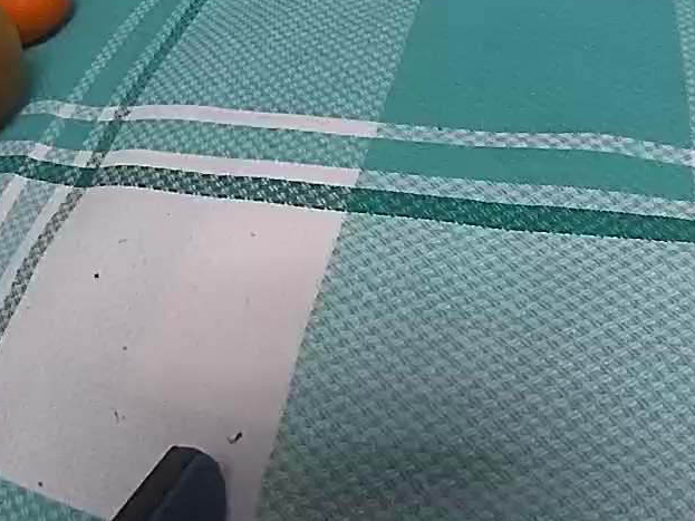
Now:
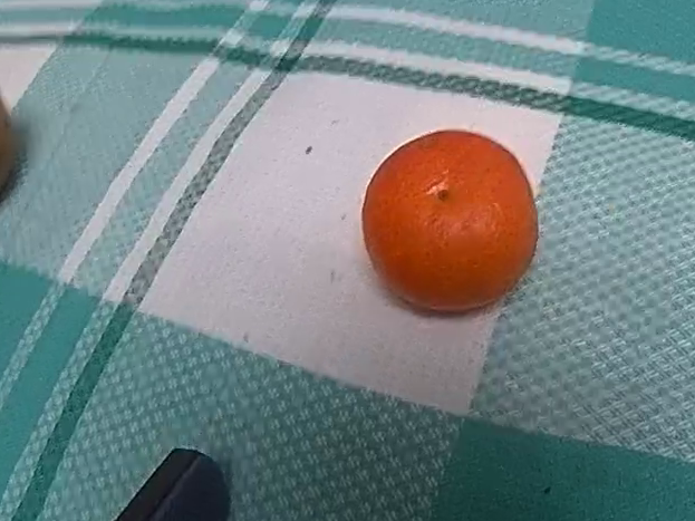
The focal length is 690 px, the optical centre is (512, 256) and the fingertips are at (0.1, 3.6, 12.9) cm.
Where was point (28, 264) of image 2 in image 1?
out of view
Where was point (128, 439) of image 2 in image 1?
out of view
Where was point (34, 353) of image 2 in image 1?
out of view
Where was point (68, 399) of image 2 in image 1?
out of view
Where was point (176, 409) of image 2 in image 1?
out of view
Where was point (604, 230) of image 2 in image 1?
[381, 346]
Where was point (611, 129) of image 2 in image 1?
[398, 224]
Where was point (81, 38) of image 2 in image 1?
out of view
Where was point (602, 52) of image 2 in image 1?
[398, 131]
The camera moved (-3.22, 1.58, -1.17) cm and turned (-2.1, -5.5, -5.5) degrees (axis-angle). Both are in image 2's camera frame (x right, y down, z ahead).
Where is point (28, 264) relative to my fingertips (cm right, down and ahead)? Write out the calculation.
Match in image 1: out of view, so can't triangulate
Estimated depth ~ 13.8 cm
Right of the camera ~ -11.8 cm
Down from the camera ~ 0.2 cm
Offset = (right, down, depth) - fingertips = (-11.8, 0.2, 13.8) - (0.1, 3.6, 12.9) = (-11.9, -3.4, 0.9) cm
Between the fingers? no
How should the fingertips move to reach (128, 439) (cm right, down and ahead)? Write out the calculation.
Match in image 1: out of view, so can't triangulate
Estimated depth ~ 11.4 cm
Right of the camera ~ -7.4 cm
Down from the camera ~ 3.5 cm
Offset = (right, down, depth) - fingertips = (-7.4, 3.5, 11.4) - (0.1, 3.6, 12.9) = (-7.5, -0.1, -1.5) cm
Between the fingers? no
